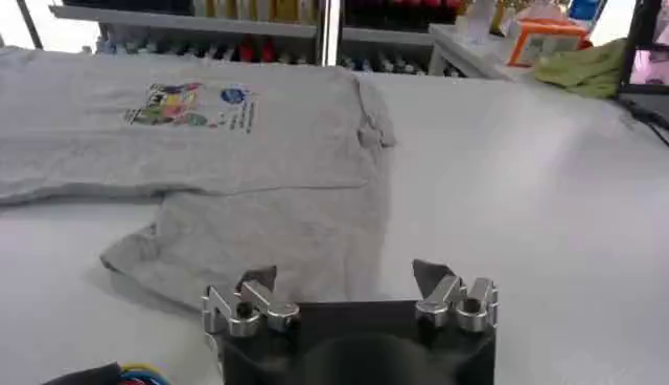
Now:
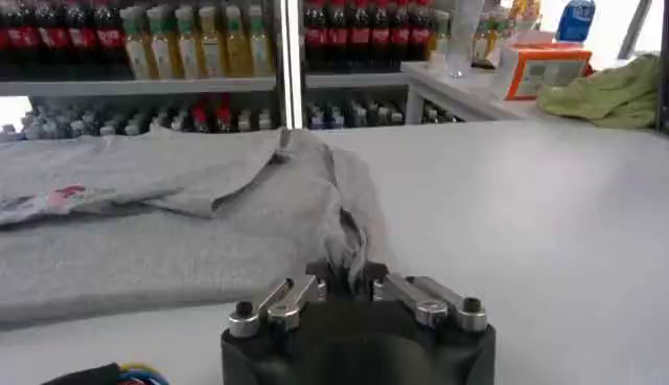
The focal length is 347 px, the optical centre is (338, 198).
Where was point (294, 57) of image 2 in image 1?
[334, 9]
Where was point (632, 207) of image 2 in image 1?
[545, 134]
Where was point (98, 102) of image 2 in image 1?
[159, 33]
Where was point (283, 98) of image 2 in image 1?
[321, 47]
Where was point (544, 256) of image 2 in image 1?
[473, 146]
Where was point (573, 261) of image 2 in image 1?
[489, 150]
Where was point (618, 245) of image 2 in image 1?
[521, 147]
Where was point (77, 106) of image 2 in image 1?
[142, 35]
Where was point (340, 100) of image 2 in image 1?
[371, 54]
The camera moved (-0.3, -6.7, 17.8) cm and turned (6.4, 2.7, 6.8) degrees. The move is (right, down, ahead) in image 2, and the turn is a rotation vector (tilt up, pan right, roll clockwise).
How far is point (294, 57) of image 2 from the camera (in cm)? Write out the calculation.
Match in image 1: (334, 9)
Lens distortion: small
With the camera's turn undone = (334, 9) rotated by (-6.4, -2.7, -6.8) degrees = (299, 59)
Shift in x = 299 − 294 = 5 px, too small to triangulate
Depth ≈ 103.2 cm
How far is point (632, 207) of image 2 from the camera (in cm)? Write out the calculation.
Match in image 1: (545, 134)
Lens distortion: small
With the camera's turn undone = (545, 134) rotated by (-6.4, -2.7, -6.8) degrees = (514, 153)
Shift in x = 514 − 632 = -118 px
Pixels from centre = 514 − 338 = 176 px
Depth = (focal length × move right − pixels from centre × move ahead) ÷ shift = (347 × (-0.3) − 176 × 17.8) ÷ (-118) = (-104.1 − 3132.8) ÷ (-118) = -3236.9 ÷ (-118) = 27.4 cm
